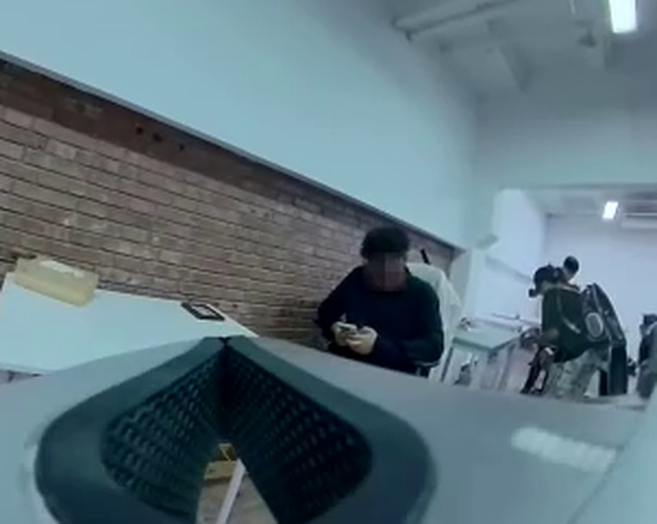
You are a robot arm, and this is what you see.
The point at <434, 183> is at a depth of 2743mm.
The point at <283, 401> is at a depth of 92mm.
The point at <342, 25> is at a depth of 1644mm.
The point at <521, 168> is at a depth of 3376mm.
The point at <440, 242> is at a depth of 3185mm.
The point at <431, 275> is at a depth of 1798mm.
